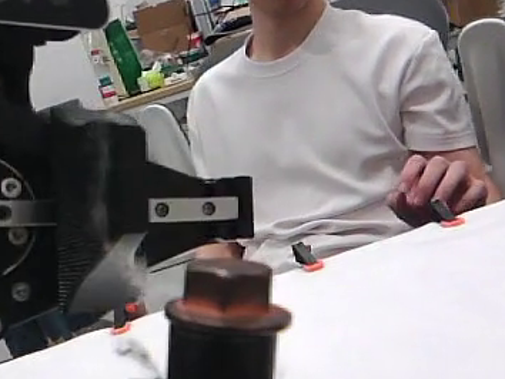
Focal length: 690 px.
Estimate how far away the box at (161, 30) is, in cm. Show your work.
Physical size ≈ 27.2 cm
Endpoints: (140, 36), (191, 22)
Apparent size = √((191 - 140)² + (36 - 22)²) = 53 px
Distance = focal length · physical size / apparent size = 690 · 27.2 / 53 = 354.1 cm
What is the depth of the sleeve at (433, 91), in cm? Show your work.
Physical size ≈ 7.7 cm
Endpoints: (401, 97), (463, 87)
Apparent size = √((463 - 401)² + (97 - 87)²) = 63 px
Distance = focal length · physical size / apparent size = 690 · 7.7 / 63 = 84.3 cm
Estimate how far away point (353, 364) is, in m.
0.49
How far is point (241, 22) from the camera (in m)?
2.22
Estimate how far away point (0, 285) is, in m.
0.19
